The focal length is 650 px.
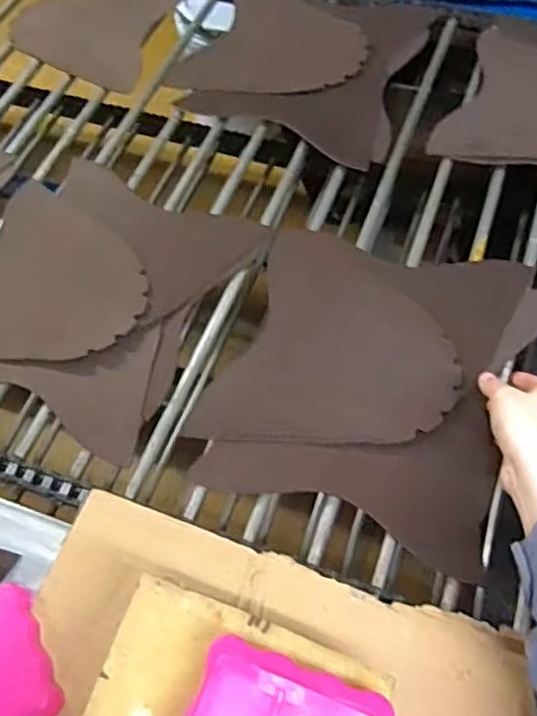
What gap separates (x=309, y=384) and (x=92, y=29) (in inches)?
26.11

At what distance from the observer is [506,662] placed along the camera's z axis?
0.467 meters

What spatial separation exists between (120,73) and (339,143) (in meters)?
0.321

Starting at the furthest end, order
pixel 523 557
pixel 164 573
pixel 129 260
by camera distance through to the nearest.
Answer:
1. pixel 129 260
2. pixel 164 573
3. pixel 523 557

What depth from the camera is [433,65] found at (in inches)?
34.61

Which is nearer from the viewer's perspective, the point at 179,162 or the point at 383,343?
the point at 383,343

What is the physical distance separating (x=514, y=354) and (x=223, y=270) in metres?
0.308

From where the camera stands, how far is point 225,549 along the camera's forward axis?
517 mm

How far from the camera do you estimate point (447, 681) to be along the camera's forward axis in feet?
1.525

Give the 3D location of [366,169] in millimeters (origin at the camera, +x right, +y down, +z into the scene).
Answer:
(113, -217, 782)

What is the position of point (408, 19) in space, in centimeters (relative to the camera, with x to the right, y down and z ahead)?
(18.9, -45.7, 92.6)

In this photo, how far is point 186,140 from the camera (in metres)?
0.821

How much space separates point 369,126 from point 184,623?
0.639 meters

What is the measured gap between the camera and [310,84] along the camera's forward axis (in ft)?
2.850

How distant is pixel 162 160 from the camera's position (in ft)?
2.633

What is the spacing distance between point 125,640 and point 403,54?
0.801 meters

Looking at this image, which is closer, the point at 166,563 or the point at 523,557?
the point at 523,557

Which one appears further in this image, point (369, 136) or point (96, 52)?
point (96, 52)

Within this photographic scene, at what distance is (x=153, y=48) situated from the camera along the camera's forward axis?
91.2 centimetres

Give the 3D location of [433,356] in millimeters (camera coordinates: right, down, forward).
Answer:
(156, 1, 627)

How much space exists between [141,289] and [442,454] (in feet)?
1.132

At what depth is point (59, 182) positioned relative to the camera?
0.782m

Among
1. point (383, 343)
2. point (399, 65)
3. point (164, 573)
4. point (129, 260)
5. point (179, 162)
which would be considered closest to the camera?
point (164, 573)
